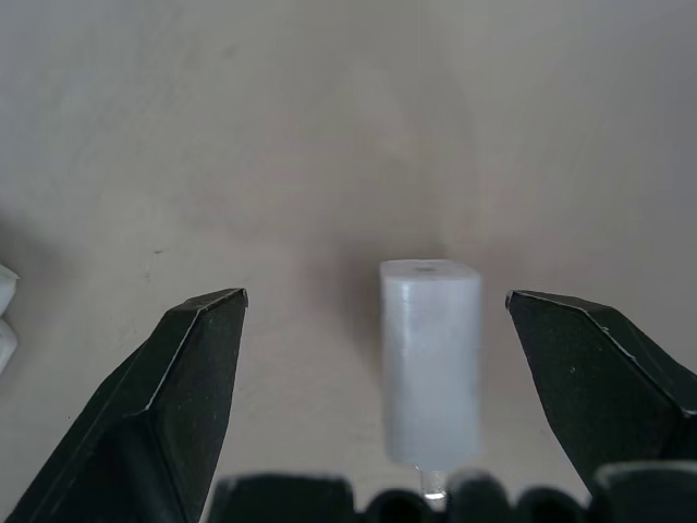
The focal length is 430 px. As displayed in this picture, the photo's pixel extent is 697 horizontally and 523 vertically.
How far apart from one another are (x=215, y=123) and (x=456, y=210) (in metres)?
0.079

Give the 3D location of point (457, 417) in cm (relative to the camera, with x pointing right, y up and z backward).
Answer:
(2.9, -4.0, -11.0)

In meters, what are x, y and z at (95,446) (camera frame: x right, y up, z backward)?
(-0.033, -0.024, -0.056)

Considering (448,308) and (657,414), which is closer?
(657,414)

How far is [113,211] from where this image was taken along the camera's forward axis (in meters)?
0.138

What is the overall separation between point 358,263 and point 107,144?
3.48 inches

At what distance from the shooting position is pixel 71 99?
5.29 inches

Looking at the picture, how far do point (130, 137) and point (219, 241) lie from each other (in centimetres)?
4.3

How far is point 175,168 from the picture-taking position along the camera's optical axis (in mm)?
136

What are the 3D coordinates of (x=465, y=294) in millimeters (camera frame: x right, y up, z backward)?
(30, -8, -105)

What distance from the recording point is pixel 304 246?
0.135m

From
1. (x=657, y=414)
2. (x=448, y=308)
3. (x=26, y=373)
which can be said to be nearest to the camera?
(x=657, y=414)

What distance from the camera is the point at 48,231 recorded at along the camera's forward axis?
0.139 metres

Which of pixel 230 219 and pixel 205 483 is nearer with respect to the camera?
pixel 205 483

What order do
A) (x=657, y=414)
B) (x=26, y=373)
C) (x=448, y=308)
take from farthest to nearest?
(x=26, y=373)
(x=448, y=308)
(x=657, y=414)

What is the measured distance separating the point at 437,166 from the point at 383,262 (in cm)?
3.3

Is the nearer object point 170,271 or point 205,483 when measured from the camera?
point 205,483

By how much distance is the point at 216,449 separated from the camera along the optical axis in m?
0.080

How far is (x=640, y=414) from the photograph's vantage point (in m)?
0.064

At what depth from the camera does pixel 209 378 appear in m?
0.078

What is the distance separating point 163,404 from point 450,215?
3.81 inches

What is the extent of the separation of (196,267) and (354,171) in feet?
0.194

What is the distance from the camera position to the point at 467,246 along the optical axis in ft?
0.429
